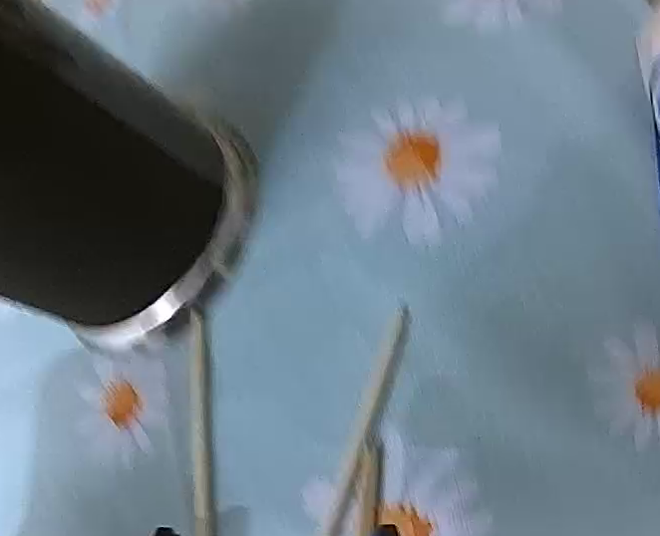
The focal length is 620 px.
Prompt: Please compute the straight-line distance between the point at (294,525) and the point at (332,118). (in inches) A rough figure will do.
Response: Looks like 6in.

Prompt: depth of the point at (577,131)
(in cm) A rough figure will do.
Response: Estimated at 20cm.

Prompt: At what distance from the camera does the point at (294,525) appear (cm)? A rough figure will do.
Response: Its depth is about 20cm.

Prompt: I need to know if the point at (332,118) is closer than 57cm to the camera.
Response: Yep

